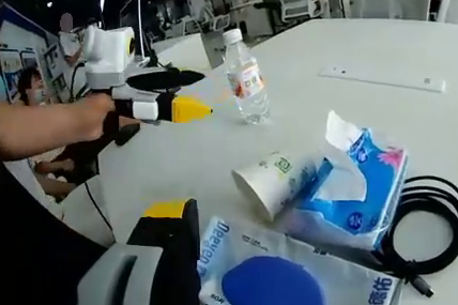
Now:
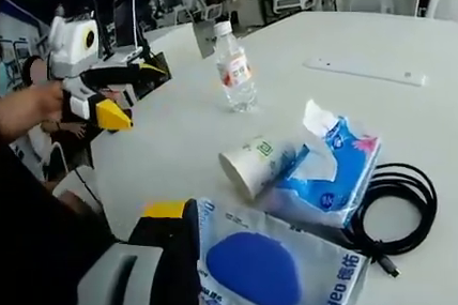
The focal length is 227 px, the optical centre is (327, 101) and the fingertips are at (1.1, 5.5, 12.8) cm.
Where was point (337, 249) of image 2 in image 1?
[367, 272]
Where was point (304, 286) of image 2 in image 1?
out of view
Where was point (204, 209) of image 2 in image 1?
[218, 230]
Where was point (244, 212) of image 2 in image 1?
[262, 234]
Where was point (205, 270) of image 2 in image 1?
[221, 295]
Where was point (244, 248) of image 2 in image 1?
[264, 273]
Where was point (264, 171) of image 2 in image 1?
[283, 190]
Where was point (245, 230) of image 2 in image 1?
[264, 253]
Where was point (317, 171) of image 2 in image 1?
[343, 190]
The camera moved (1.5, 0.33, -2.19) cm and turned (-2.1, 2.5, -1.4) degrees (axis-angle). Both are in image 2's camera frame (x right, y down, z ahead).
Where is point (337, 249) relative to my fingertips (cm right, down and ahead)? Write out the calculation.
Same point in image 1: (367, 272)
Lens distortion: too large to triangulate
Depth by eye ~ 19.0 cm
Right of the camera ~ 1.0 cm
Down from the camera ~ 14.7 cm
Offset = (right, down, depth) - fingertips = (1.0, 14.7, 19.0) - (1.1, 5.5, 12.8) = (-0.1, 9.2, 6.2) cm
Between the fingers? no
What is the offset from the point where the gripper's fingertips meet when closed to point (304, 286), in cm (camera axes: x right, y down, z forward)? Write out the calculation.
Same point in image 1: out of view, so can't triangulate
Depth by eye ~ 16.5 cm
Right of the camera ~ -2.3 cm
Down from the camera ~ 17.9 cm
Offset = (right, down, depth) - fingertips = (-2.3, 17.9, 16.5) - (1.1, 5.5, 12.8) = (-3.4, 12.4, 3.7) cm
Between the fingers? no
